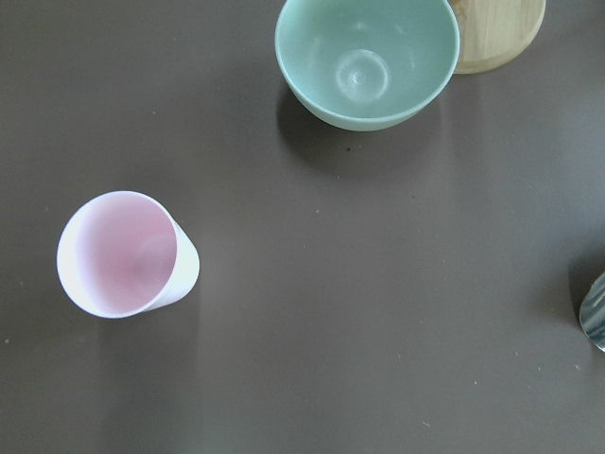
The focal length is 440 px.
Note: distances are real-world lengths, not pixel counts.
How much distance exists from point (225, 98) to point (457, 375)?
0.29m

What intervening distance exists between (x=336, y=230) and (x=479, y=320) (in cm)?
12.8

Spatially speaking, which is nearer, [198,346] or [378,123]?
[378,123]

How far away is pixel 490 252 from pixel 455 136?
98mm

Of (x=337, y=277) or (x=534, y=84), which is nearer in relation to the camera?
(x=337, y=277)

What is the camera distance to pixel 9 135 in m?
0.38

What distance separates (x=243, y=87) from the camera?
377mm

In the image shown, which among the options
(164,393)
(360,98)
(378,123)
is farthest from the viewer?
(360,98)

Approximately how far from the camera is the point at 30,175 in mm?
369

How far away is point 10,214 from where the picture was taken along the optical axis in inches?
14.26

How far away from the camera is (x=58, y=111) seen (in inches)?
14.96

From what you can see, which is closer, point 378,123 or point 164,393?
point 378,123

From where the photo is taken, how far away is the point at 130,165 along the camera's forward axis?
36.6 cm

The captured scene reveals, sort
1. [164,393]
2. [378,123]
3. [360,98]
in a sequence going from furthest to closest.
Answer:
1. [360,98]
2. [164,393]
3. [378,123]

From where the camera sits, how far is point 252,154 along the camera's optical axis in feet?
1.19

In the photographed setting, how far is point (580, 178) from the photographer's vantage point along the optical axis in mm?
348

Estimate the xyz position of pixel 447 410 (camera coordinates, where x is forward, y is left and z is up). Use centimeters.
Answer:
(31.6, -10.4, -13.4)

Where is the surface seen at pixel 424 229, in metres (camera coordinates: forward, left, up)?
(0.345, -0.096, -0.003)

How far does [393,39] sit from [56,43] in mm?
300

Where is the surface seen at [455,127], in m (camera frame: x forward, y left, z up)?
(0.362, -0.125, 0.081)

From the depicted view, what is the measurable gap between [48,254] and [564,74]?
1.488ft

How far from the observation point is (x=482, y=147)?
0.36 m

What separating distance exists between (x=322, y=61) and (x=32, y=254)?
0.937ft
